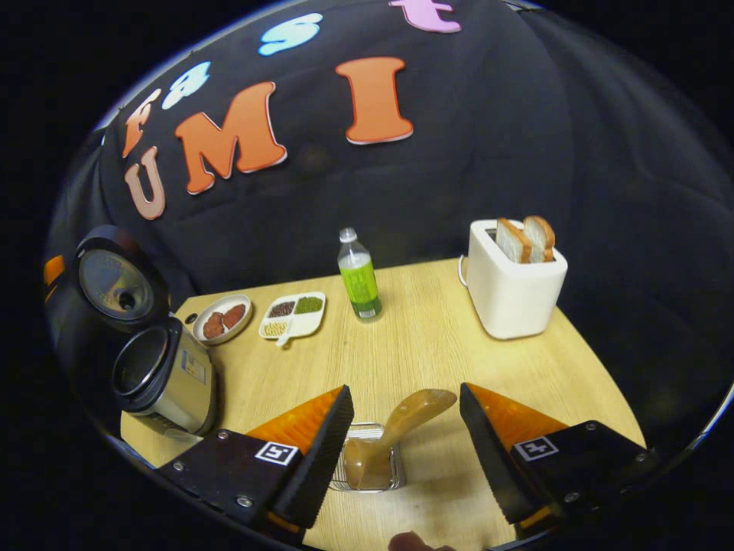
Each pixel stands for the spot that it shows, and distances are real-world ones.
I'm wondering how far point <369, 244> is from point <306, 391>.
437 mm
how far away is point <306, 391> from the camera in this shot
357 mm
Which one is farther, camera-wise: point <369, 244> or point <225, 399>?
point <369, 244>
Can you estimate how far point <225, 399> is from point <510, 439>?
487 mm
distance camera point <510, 439>
65 mm
Please tell me the depth of point <410, 161> as seen from the camera.
507 mm
Camera-to-point <498, 238> range?
356 mm
So how far away from us is point <294, 362> in this picture?
421 mm
